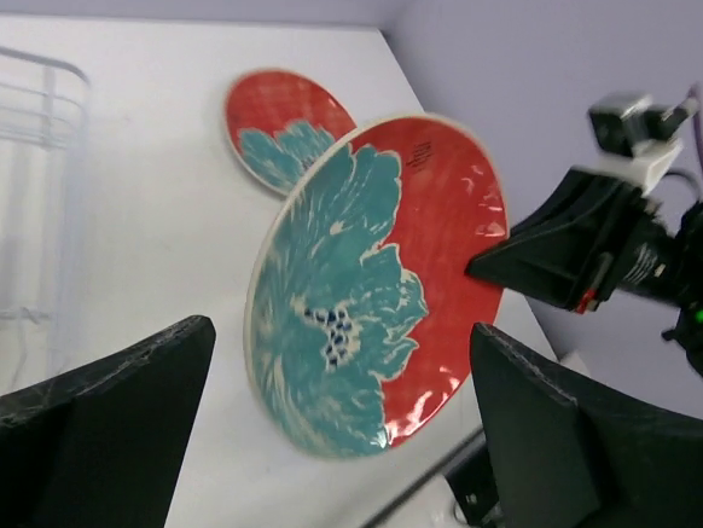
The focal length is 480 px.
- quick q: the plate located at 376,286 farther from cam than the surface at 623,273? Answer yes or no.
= no
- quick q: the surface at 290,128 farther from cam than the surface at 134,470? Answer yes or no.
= yes
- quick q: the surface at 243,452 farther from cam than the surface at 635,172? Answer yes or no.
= yes
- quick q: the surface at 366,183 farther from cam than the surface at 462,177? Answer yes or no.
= no
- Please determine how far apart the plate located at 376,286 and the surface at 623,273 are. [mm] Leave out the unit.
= 188
